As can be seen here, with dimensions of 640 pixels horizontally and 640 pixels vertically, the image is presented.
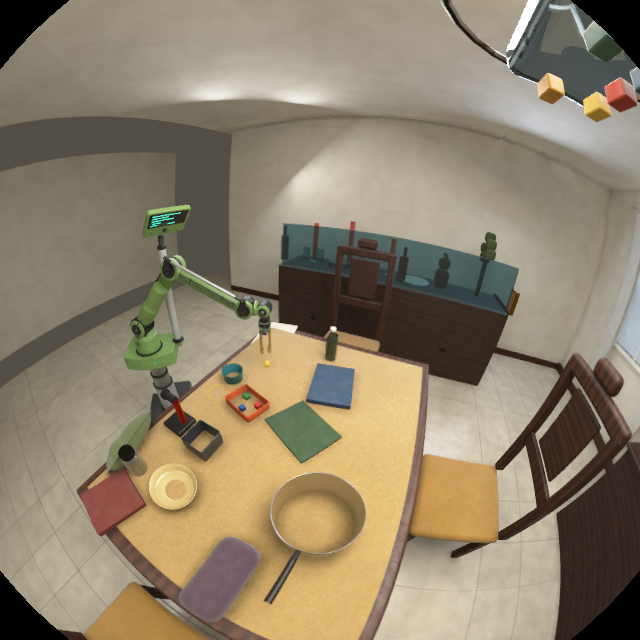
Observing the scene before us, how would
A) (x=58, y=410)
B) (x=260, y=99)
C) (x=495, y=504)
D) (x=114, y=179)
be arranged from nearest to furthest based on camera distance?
(x=495, y=504) < (x=58, y=410) < (x=260, y=99) < (x=114, y=179)

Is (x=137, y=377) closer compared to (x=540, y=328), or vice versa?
(x=137, y=377)

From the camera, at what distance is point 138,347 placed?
1262 millimetres

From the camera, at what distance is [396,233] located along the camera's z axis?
3.087m

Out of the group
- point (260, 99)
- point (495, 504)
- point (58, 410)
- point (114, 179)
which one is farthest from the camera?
point (114, 179)

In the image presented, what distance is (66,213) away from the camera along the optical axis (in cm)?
241.6

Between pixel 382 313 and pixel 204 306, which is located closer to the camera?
pixel 382 313

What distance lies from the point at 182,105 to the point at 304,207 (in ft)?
7.696

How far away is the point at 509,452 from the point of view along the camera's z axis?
968 millimetres

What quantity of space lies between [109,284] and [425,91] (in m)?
6.159

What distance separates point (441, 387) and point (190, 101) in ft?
14.712

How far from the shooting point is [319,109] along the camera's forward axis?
2416mm

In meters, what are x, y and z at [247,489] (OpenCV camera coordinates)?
(-0.263, 0.615, 0.714)

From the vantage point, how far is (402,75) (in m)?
1.305

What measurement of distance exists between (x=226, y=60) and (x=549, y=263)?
4.405 metres

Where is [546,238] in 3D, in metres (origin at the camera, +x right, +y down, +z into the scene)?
(3.096, -1.114, 2.193)

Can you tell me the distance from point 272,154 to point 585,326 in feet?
18.328

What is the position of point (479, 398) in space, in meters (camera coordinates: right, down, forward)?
(1.802, 0.887, 2.262)

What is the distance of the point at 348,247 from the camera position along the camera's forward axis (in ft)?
6.820

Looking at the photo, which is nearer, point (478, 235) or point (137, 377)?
point (137, 377)

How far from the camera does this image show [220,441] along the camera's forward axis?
0.865 m

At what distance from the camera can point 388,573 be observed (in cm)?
44.9

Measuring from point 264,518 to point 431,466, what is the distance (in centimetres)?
98.5
